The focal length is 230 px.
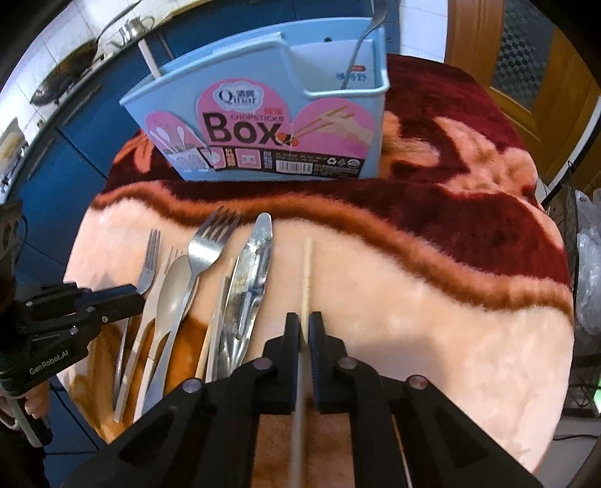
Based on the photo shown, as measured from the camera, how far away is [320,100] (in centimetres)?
10.1

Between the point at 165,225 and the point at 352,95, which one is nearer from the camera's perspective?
the point at 352,95

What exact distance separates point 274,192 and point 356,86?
10.5 centimetres

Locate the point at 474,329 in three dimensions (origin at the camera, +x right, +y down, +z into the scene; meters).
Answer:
(0.102, 0.040, 0.102)

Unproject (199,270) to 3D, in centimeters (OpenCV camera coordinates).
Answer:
(-6.7, 0.7, 14.2)

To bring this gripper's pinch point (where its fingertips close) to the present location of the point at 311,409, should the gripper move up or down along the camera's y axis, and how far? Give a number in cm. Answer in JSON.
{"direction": "down", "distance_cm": 4.4}

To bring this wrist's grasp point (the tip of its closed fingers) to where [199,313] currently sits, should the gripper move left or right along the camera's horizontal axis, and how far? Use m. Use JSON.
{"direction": "left", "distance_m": 0.068}

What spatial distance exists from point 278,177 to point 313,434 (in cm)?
17.3

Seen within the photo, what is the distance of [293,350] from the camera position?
9.0 cm

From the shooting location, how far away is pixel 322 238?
14.2 centimetres

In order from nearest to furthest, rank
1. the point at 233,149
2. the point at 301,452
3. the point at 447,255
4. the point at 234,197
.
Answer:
1. the point at 301,452
2. the point at 447,255
3. the point at 233,149
4. the point at 234,197

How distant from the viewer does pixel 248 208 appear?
16.3 cm

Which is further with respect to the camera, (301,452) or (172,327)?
(172,327)

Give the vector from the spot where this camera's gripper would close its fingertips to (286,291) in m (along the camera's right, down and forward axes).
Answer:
(-0.010, -0.019, 0.005)

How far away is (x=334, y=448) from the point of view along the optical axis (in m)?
0.094

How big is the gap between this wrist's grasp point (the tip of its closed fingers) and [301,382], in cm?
3.4

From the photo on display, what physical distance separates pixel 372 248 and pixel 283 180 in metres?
0.085

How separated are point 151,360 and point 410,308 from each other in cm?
17.1

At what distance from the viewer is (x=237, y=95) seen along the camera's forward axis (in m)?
0.102

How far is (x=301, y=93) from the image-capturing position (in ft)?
0.323

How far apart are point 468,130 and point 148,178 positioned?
1.196 feet

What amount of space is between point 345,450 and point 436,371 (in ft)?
0.217

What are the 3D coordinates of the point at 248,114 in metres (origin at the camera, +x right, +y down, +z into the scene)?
(-0.032, -0.087, 0.115)

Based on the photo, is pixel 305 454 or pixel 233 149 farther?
pixel 233 149

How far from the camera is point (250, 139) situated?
135 millimetres

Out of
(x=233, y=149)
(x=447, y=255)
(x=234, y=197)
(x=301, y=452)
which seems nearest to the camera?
(x=301, y=452)

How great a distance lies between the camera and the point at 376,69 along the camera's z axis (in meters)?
0.110
